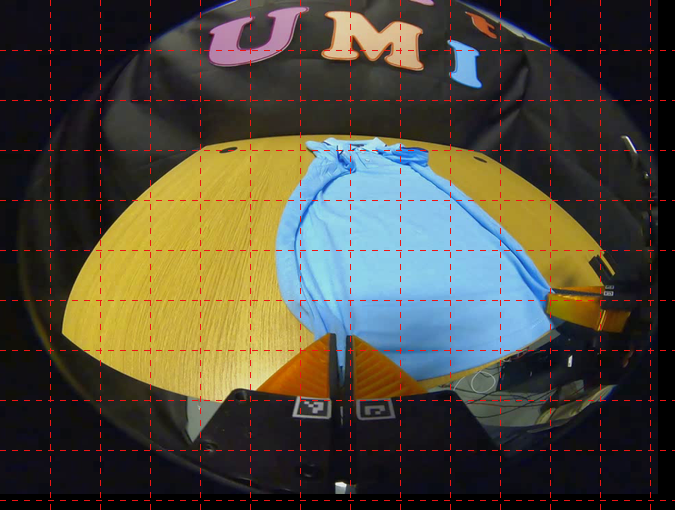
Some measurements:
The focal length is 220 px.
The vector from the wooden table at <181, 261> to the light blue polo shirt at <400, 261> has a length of 24.1 centimeters.
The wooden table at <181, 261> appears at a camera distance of 20.8 centimeters.
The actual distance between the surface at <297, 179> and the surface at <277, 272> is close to 21.8 centimeters.
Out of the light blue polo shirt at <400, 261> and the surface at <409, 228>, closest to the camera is the light blue polo shirt at <400, 261>.
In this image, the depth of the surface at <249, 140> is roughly 59.4 centimeters.
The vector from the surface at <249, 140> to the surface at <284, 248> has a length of 57.9 centimeters.
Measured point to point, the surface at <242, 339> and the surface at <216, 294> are 5.7 centimeters apart.
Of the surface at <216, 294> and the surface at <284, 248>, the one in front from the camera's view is the surface at <216, 294>.
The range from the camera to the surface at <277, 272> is 19.9 centimeters.
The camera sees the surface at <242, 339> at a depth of 15.0 centimeters.
